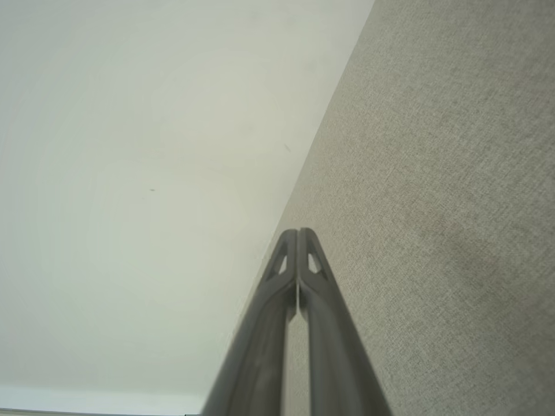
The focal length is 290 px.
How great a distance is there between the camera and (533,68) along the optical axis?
13.9 centimetres

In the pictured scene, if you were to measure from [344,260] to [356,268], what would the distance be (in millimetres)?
21

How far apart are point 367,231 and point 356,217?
0.085ft

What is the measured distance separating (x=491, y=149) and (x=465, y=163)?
0.017m

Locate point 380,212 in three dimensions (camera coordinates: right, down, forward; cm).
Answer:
(8.7, 0.4, 23.0)

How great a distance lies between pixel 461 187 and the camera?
162 mm

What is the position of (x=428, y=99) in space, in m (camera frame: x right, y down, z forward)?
(0.117, -0.085, 0.213)

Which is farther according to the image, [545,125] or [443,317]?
[443,317]

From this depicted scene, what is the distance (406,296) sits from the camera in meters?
0.179

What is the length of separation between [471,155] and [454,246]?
0.185ft

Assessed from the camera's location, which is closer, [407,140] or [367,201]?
[407,140]

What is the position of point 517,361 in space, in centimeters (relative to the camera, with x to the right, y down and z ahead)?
(10.8, 6.9, 10.9)

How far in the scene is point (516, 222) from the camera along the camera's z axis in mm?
126

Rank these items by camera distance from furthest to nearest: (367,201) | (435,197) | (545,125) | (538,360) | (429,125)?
(367,201), (429,125), (435,197), (545,125), (538,360)

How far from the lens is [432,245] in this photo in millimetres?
170

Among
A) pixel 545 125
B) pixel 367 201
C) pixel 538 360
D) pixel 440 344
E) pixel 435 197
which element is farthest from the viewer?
pixel 367 201

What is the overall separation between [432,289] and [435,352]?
36 mm

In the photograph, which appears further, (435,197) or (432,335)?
(435,197)

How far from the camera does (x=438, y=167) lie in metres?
0.184

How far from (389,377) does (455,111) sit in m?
0.184

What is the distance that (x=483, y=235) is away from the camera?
0.140 metres

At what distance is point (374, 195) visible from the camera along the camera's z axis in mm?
242

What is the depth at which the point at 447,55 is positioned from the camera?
0.678ft
